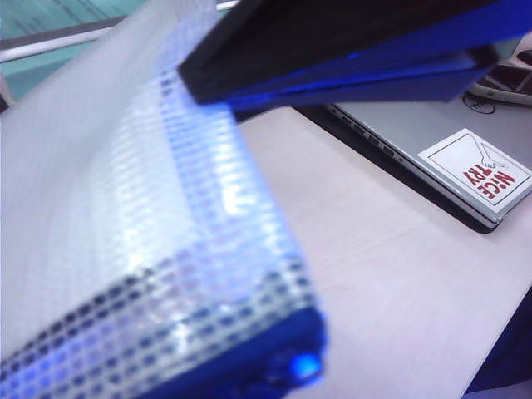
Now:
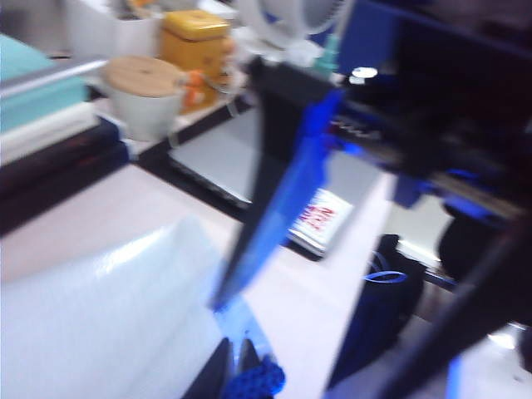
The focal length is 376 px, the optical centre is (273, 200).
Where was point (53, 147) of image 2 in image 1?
hidden
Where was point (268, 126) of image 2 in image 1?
moved
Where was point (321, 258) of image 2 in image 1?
[490, 230]
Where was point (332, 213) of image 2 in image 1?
[511, 180]
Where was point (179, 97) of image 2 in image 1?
hidden
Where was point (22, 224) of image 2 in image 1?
hidden
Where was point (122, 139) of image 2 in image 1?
hidden
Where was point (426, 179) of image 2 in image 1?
moved
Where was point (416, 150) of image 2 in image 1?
moved
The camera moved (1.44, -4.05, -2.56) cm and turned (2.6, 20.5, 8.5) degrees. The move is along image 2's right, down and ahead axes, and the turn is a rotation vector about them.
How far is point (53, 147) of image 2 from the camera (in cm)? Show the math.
Match in image 1: hidden, so can't triangulate
Depth by eye ≈ 39.0 cm
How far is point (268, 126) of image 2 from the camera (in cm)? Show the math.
Match in image 1: it moved, so can't triangulate
Depth by eye ≈ 13.8 cm
